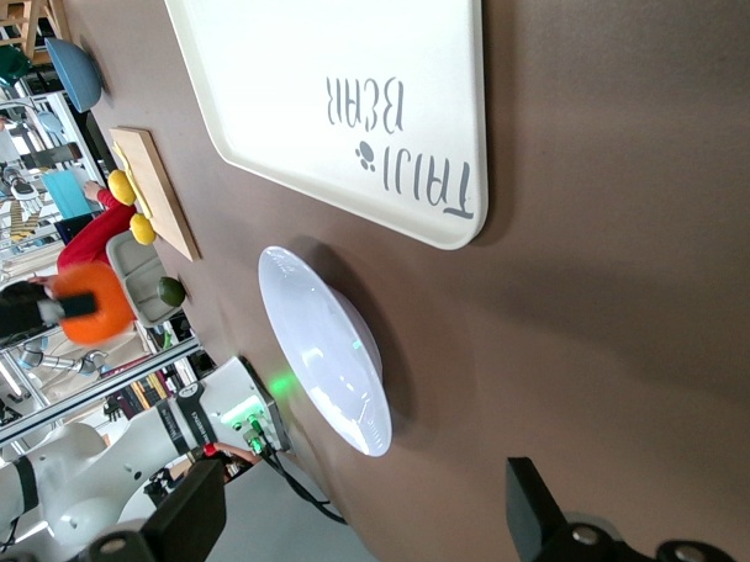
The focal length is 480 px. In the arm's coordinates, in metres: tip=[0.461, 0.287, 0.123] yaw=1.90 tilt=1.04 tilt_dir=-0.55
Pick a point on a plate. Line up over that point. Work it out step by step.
Plate: pixel (326, 351)
Spot straight below the gripper: (582, 313)
Error right in the picture ≈ -0.243 m
Error up in the picture ≈ -0.221 m
Picture right, in the arm's axes = (cos(yaw), sin(yaw)) = (cos(1.90), sin(1.90)) = (-0.323, 0.946)
Picture up, in the arm's axes = (-sin(yaw), cos(yaw)) = (-0.946, -0.323)
Move = error right × picture right + error up × picture up = -0.243 × (-0.323, 0.946) + (-0.221) × (-0.946, -0.323) = (0.288, -0.158) m
New position = tip + move = (0.461, 0.287) + (0.288, -0.158) = (0.749, 0.129) m
Distance to move = √(0.288² + (-0.158)²) = 0.328 m
Lined up before the move (within 0.02 m)? 0.328 ≥ 0.02, so no
